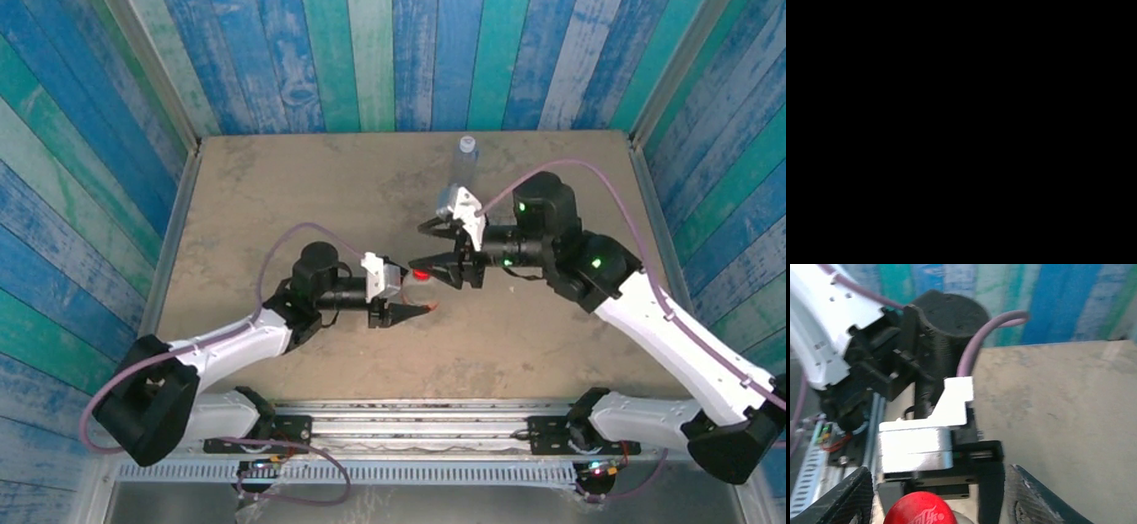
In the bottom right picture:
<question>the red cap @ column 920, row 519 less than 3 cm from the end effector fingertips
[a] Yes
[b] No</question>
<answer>[a] Yes</answer>
